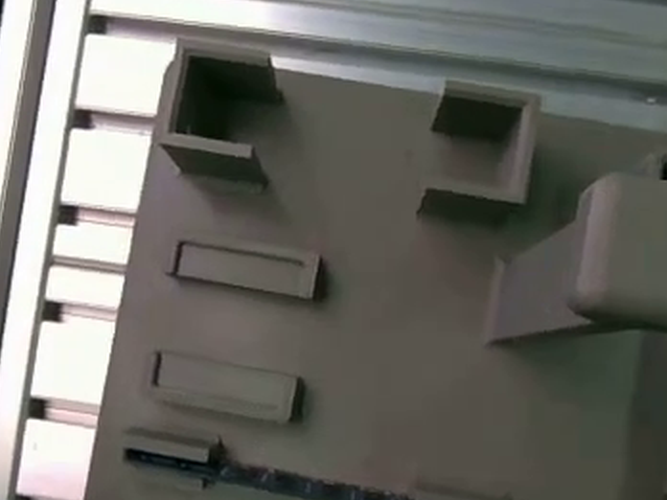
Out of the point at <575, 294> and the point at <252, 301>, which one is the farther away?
The point at <252, 301>
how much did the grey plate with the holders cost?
Can't tell from the photo.
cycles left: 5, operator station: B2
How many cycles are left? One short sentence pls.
There are 5 cycles left.
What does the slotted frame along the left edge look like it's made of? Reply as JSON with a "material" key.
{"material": "metal"}
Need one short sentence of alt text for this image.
A grey fixture plate with raised holders sits on a slotted metal surface.
